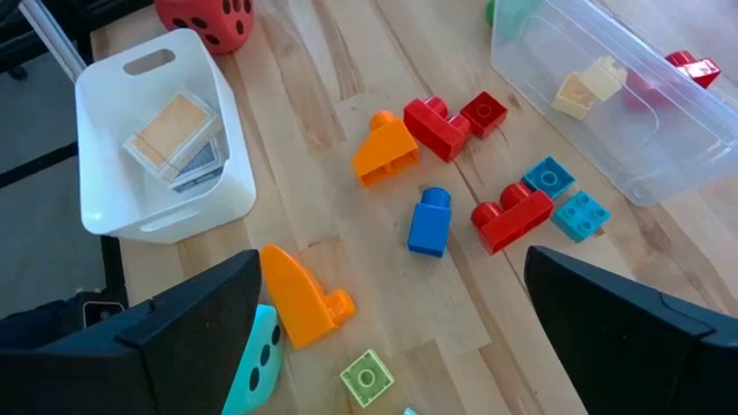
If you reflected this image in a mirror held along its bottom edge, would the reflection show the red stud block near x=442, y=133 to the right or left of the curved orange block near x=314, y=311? right
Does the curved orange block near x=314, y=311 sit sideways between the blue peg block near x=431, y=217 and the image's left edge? yes
